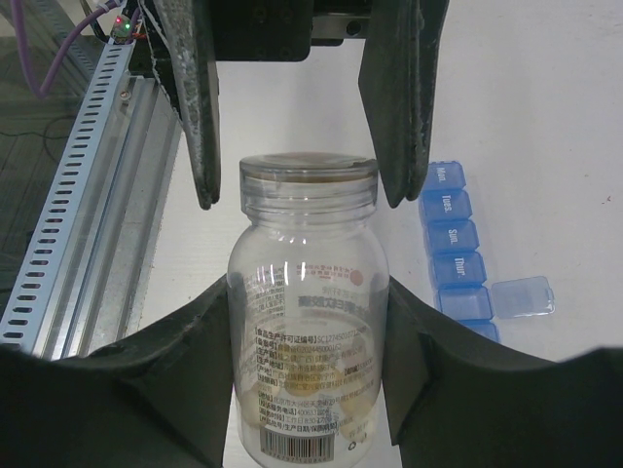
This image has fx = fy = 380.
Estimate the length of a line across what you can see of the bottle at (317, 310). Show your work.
Actual size ≈ 4.8 cm
Edge pixels: (230, 310), (385, 310)
Size in the image = 385 − 230 = 155 px
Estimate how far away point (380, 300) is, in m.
0.116
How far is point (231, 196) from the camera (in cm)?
36.3
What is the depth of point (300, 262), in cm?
10.5
